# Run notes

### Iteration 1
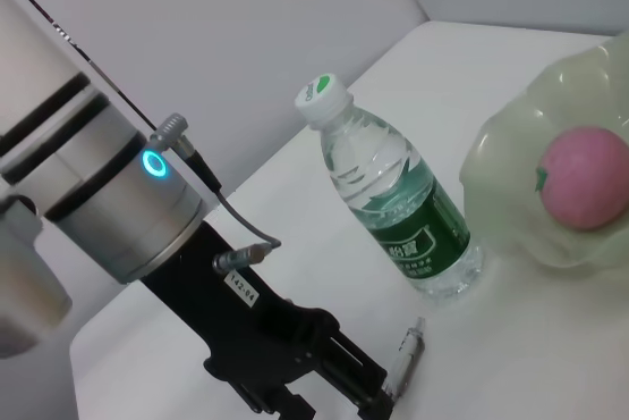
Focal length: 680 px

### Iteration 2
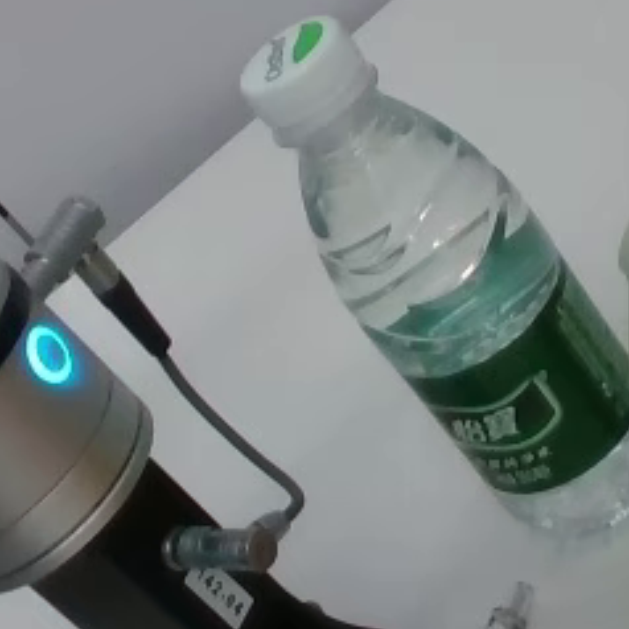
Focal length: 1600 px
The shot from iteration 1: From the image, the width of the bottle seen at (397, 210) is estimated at 58 millimetres.
